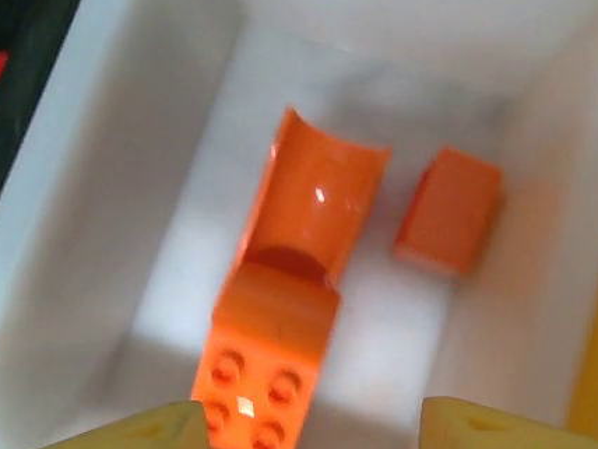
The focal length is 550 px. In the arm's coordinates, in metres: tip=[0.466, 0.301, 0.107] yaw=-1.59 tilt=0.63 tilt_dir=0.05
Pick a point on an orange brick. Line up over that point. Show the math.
Orange brick: at (263, 378)
Going straight down, the gripper lands at: (322, 387)
Error right in the picture ≈ -0.015 m
Error up in the picture ≈ 0.003 m
Picture right, in the arm's axes = (cos(yaw), sin(yaw)) = (cos(-1.59), sin(-1.59)) = (-0.019, -1.000)
Picture up, in the arm's axes = (-sin(yaw), cos(yaw)) = (1.000, -0.019)
Move = error right × picture right + error up × picture up = -0.015 × (-0.019, -1.000) + 0.003 × (1.000, -0.019) = (0.003, 0.015) m
Goal = tip + move = (0.466, 0.301) + (0.003, 0.015) = (0.469, 0.316) m
Distance to move = √(0.003² + 0.015²) = 0.015 m
Lined up to begin with (within 0.02 m)? 0.015 < 0.02, so yes
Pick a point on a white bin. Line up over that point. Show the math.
White bin: at (192, 160)
Going straight down, the gripper lands at: (322, 387)
Error right in the picture ≈ -0.043 m
Error up in the picture ≈ 0.072 m
Picture right, in the arm's axes = (cos(yaw), sin(yaw)) = (cos(-1.59), sin(-1.59)) = (-0.019, -1.000)
Picture up, in the arm's axes = (-sin(yaw), cos(yaw)) = (1.000, -0.019)
Move = error right × picture right + error up × picture up = -0.043 × (-0.019, -1.000) + 0.072 × (1.000, -0.019) = (0.073, 0.042) m
Goal = tip + move = (0.466, 0.301) + (0.073, 0.042) = (0.539, 0.343) m
Distance to move = √(0.073² + 0.042²) = 0.084 m
Lined up to begin with (within 0.02 m)? 0.084 ≥ 0.02, so no
